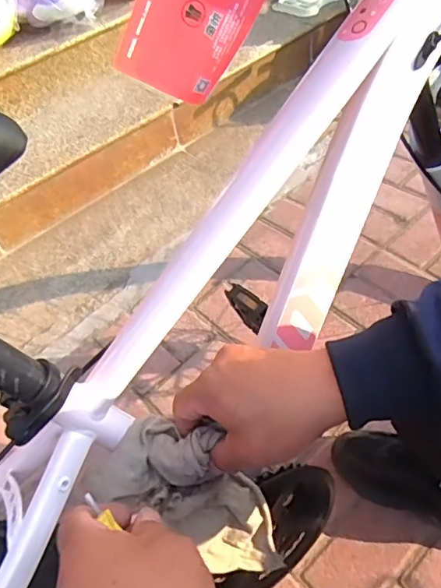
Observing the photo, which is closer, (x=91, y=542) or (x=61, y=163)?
(x=91, y=542)

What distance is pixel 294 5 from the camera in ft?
5.217

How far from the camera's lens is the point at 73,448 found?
1.276 feet

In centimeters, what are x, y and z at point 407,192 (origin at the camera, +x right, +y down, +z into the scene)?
(45.1, -24.5, 119.7)

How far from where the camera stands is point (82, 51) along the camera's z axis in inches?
53.26

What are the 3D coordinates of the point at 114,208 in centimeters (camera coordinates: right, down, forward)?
(-28.6, -23.3, 134.2)

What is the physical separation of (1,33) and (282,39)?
93.2 cm

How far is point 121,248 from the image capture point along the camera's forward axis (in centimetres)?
124.5

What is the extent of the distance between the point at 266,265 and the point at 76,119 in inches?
26.66

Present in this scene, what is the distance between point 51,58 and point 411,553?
1346mm

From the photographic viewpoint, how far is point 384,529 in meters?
0.775

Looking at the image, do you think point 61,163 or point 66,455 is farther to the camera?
point 61,163

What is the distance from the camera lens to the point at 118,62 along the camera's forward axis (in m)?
0.421

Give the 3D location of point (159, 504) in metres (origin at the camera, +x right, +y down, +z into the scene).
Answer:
(-0.049, 0.166, 0.410)

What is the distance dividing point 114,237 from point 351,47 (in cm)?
97.6

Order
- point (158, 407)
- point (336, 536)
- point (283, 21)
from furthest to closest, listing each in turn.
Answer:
1. point (283, 21)
2. point (158, 407)
3. point (336, 536)

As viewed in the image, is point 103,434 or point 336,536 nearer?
point 103,434

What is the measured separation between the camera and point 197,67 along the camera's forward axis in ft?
1.412

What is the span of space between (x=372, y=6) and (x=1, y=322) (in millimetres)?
1021

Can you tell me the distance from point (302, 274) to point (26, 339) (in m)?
0.830

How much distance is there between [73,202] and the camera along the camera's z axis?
4.334 ft

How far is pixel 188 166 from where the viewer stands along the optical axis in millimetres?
1428

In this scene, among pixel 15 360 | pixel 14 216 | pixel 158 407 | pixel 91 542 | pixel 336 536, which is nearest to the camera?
pixel 91 542
